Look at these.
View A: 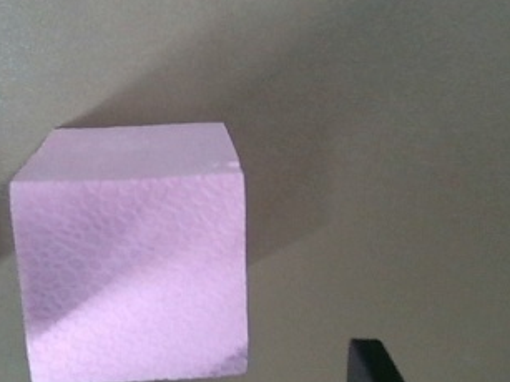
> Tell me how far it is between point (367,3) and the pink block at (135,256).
119mm
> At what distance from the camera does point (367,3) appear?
220mm
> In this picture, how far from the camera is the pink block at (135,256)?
171mm
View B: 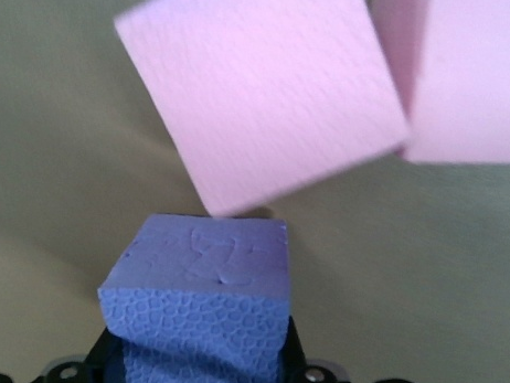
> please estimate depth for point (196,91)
111mm
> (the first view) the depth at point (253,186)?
236mm
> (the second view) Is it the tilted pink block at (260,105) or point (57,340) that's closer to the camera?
the tilted pink block at (260,105)
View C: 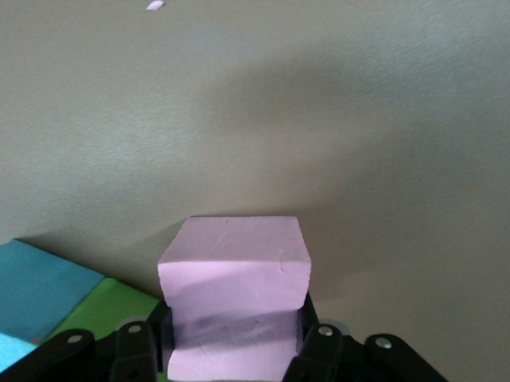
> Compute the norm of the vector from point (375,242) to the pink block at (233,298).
101mm
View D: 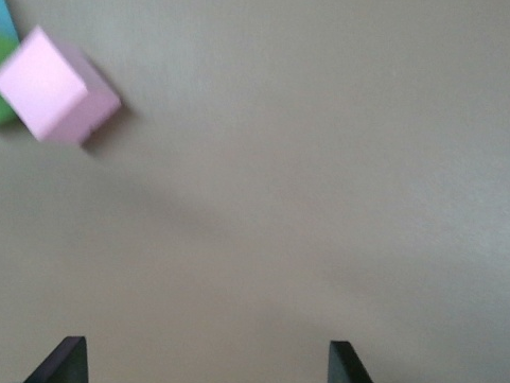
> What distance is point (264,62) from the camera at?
358mm
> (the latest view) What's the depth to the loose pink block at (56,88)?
319mm
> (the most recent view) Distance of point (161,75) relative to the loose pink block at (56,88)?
91mm
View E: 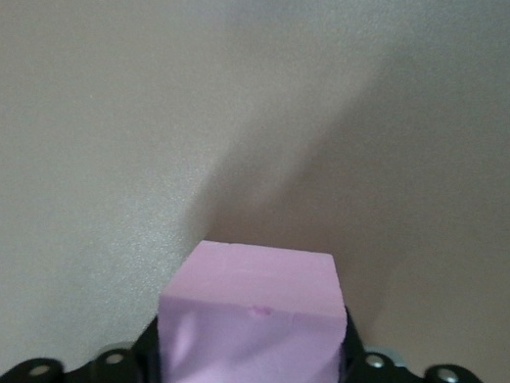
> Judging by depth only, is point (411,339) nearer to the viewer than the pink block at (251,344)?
no
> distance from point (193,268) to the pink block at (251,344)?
38mm
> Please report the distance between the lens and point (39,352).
205mm
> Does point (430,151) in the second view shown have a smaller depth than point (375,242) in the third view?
yes
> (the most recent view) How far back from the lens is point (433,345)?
180mm
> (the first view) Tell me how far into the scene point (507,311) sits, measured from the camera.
268mm
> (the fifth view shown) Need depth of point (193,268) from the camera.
147mm
